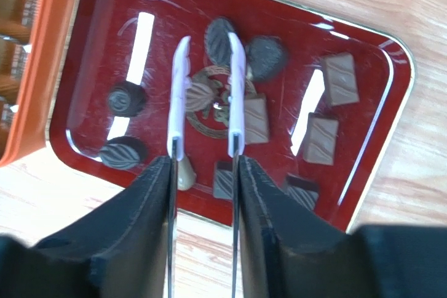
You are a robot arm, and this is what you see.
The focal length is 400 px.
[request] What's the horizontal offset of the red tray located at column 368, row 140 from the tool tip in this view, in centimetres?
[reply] Right 12.0 centimetres.
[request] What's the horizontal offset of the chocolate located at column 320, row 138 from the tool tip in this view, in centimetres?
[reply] Right 8.3 centimetres.
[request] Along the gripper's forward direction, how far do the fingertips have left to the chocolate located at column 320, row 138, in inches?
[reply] About 3.4 inches.
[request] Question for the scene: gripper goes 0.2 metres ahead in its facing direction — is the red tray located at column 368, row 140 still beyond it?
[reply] No.
